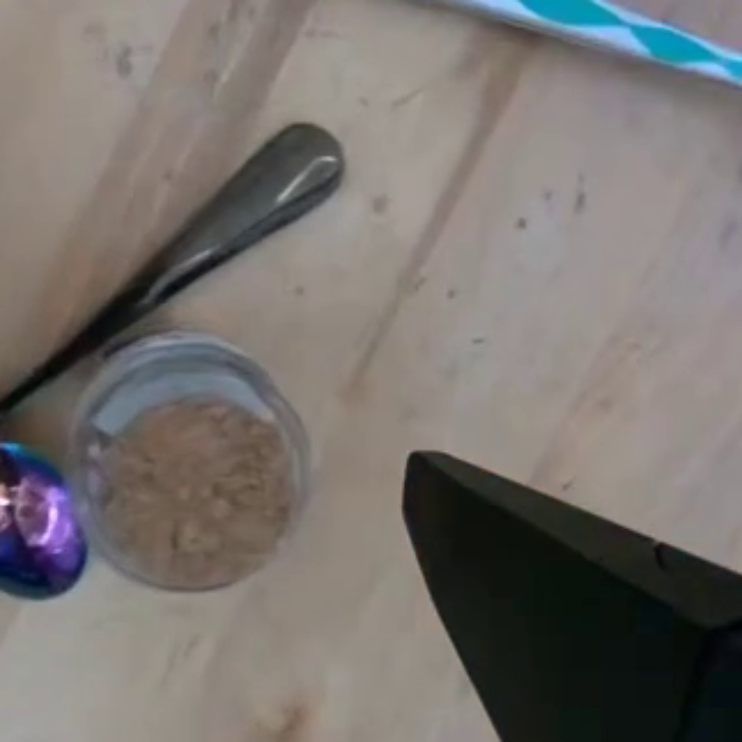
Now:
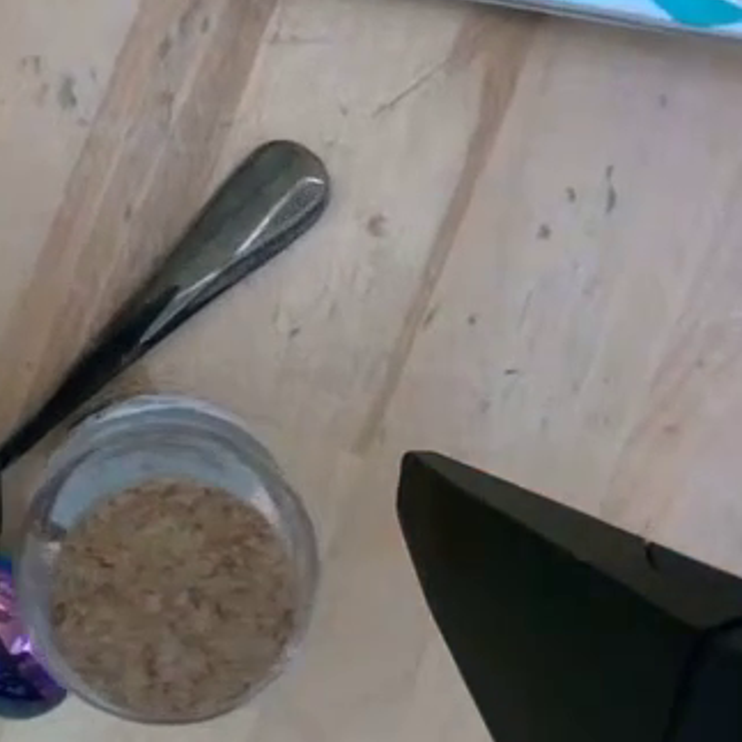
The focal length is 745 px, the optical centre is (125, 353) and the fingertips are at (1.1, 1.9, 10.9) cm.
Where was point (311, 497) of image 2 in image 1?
[309, 424]
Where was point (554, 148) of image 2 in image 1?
[538, 153]
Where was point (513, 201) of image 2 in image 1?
[498, 195]
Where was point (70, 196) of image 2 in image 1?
[118, 154]
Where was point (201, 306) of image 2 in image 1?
[223, 260]
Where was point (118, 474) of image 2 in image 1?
[157, 391]
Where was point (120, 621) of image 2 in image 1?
[155, 504]
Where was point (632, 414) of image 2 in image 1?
[575, 387]
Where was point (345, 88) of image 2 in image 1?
[366, 82]
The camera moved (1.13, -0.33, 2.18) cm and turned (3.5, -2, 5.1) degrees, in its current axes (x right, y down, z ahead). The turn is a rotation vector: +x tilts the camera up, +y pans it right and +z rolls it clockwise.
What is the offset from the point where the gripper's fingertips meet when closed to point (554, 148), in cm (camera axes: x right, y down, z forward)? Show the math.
Match in image 1: (538, 153)
Lens distortion: small
Corrected for the turn = (538, 153) rotated by (-3.5, 2, -5.1) degrees = (548, 161)
Disparity in y = 161 - 148 = 13 px
Pixels from centre = 161 - 353 = -192 px
Depth = (focal length × move down - pixels from centre × move ahead) / disparity = (745 × (-0.33) - (-192) × 2.18) / 13 = (-245.85 - (-418.56)) / 13 = 172.71 / 13 = 13.3 cm
Right of the camera = (x - centre x) × depth / focal length = (554 - 125) × 13.3 / 745 = 7.7 cm
Down from the camera = (y - centre y) × depth / focal length = (148 - 353) × 13.3 / 745 = -3.7 cm
From the fingertips = (right, down, depth) - fingertips = (7.7, -3.7, 13.3) - (1.1, 1.9, 10.9) = (6.6, -5.6, 2.4) cm
Between the fingers? no
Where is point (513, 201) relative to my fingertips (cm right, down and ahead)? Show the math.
Match in image 1: (498, 195)
Lens distortion: small
Corrected for the turn = (498, 195) rotated by (-3.5, 2, -5.1) degrees = (512, 206)
Disparity in y = 206 - 201 = 5 px, too small to triangulate
Estimated depth ≈ 13.9 cm
Right of the camera = (x - centre x) × depth / focal length = (513 - 125) × 13.9 / 745 = 7.2 cm
Down from the camera = (y - centre y) × depth / focal length = (201 - 353) × 13.9 / 745 = -2.8 cm
From the fingertips = (right, down, depth) - fingertips = (7.2, -2.8, 13.9) - (1.1, 1.9, 10.9) = (6.1, -4.7, 3.0) cm
Between the fingers? no
